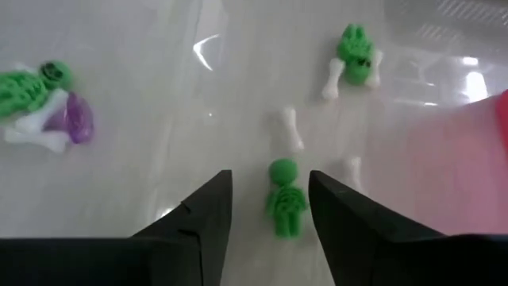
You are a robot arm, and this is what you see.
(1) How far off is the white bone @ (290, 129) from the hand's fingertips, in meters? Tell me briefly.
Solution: roughly 0.034 m
